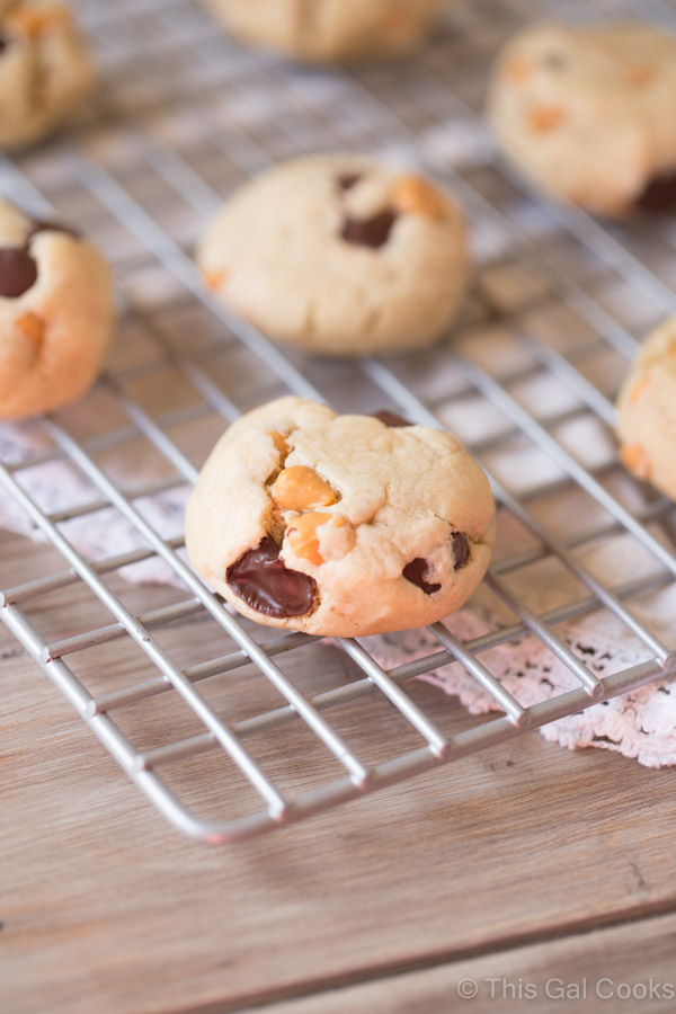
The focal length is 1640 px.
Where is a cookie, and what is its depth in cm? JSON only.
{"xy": [339, 522], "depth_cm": 25.1}
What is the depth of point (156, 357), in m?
0.32
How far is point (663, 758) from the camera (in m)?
0.26
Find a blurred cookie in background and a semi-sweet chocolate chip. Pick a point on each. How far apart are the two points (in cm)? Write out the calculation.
Blurred cookie in background: pixel (339, 256), depth ≈ 31.0 cm
Semi-sweet chocolate chip: pixel (270, 583), depth ≈ 25.1 cm
Gap in the image plane ≈ 6.0 cm
Depth gap = 31.0 - 25.1 = 5.9 cm
Distance = √(gap in the image plane² + depth gap²) = √(6.0² + 5.9²) = 8.4 cm
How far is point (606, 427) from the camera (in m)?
0.31
